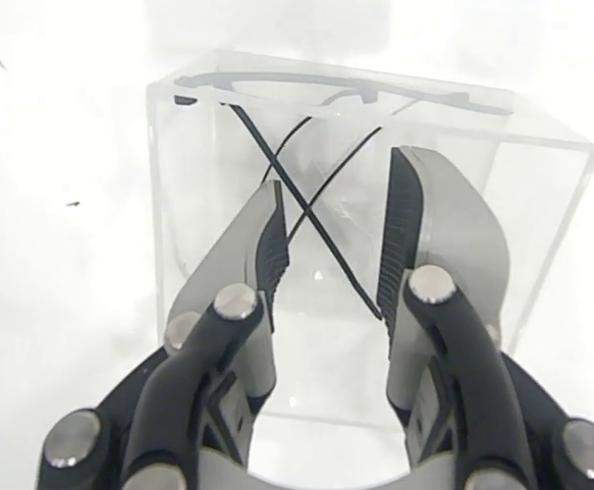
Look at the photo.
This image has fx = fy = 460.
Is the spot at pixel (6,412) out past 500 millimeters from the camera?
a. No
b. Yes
a
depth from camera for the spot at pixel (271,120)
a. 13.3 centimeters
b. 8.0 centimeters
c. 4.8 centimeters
a
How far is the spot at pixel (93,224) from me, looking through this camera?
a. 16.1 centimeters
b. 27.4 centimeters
a
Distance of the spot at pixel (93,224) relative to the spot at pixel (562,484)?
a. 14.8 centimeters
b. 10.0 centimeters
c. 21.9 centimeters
a
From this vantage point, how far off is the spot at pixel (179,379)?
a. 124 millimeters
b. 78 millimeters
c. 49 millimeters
b
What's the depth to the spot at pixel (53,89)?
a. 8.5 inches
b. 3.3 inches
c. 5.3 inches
c
